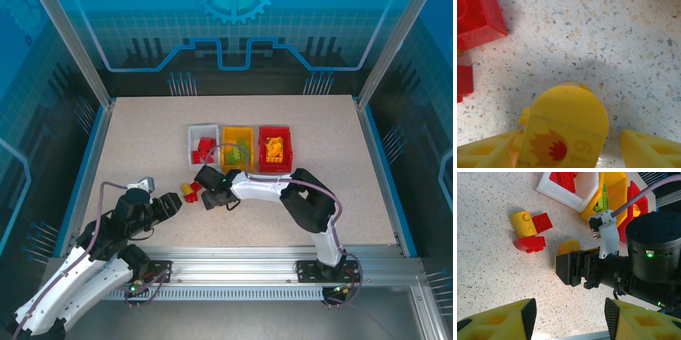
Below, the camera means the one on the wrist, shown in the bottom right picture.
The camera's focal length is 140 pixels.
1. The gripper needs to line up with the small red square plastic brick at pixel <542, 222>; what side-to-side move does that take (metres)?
Left by 0.055 metres
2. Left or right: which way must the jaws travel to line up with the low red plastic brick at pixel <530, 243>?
Left
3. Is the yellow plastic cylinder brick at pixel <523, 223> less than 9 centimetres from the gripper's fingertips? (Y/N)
N
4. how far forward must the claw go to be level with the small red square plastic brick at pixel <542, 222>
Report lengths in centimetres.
About 19.5 centimetres
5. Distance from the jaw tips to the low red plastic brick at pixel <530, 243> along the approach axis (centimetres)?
About 14.7 centimetres
